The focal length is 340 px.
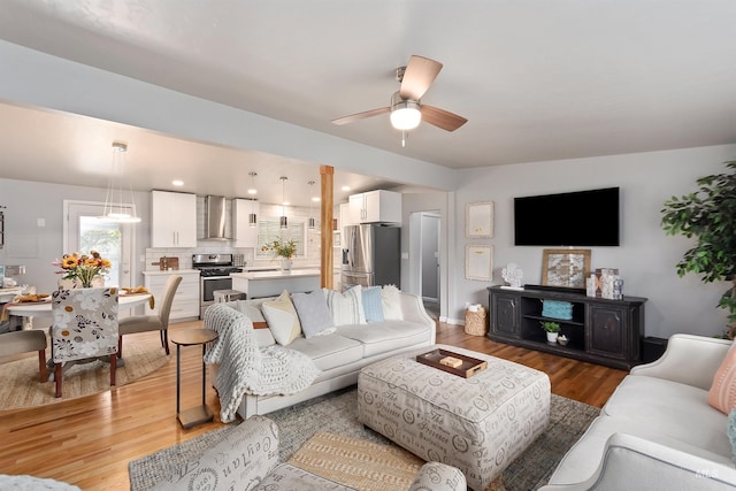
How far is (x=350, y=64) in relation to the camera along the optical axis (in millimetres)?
2232

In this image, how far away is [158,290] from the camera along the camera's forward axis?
570cm

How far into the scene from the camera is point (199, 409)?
2.65m

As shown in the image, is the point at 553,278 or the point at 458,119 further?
the point at 553,278

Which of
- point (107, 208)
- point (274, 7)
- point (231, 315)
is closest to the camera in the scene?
point (274, 7)

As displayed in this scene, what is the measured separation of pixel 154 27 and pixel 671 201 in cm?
502

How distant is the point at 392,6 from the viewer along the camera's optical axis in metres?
1.66

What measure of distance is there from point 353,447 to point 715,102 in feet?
12.4

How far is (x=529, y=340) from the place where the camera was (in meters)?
4.46

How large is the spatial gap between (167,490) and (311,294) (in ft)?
8.06

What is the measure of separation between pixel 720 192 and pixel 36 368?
713 centimetres

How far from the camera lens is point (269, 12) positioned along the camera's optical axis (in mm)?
1729

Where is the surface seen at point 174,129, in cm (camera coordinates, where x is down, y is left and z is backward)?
(-93, 155, -271)

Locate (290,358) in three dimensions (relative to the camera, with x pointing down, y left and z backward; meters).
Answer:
(0.89, 0.61, -2.67)

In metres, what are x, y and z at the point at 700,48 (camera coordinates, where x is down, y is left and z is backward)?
(-1.14, -1.93, -1.96)

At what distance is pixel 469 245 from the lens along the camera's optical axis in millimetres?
5477

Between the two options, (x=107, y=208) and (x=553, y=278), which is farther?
(x=107, y=208)

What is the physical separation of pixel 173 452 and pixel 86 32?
2.57 meters

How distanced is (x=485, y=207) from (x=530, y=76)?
3.07m

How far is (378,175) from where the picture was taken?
4336 mm

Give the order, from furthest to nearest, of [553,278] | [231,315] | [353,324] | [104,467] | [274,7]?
[553,278]
[353,324]
[231,315]
[104,467]
[274,7]

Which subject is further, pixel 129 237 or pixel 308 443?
pixel 129 237

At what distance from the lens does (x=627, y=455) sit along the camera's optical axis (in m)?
0.90
